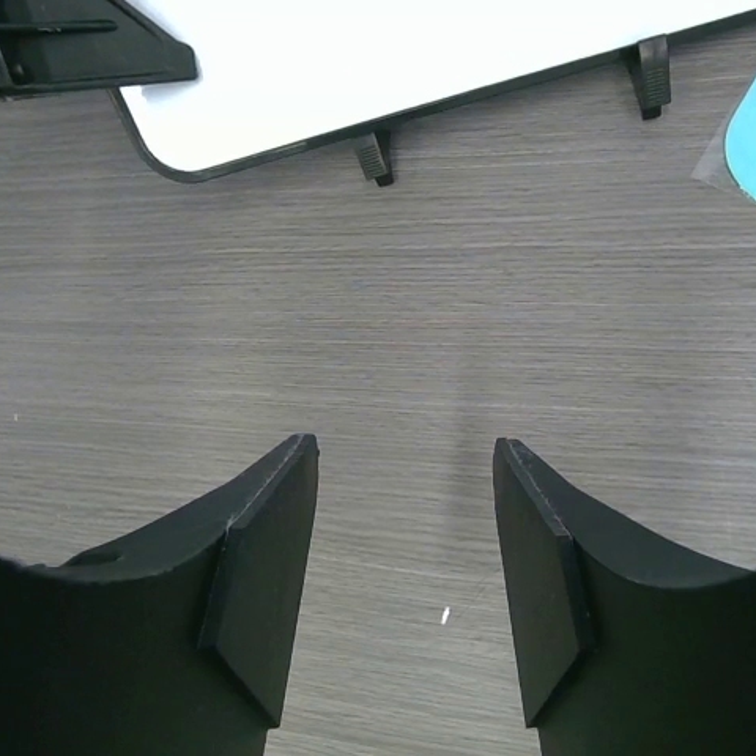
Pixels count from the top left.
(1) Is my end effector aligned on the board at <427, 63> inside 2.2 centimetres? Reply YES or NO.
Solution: YES
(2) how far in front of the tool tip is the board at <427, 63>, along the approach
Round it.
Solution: 23 centimetres
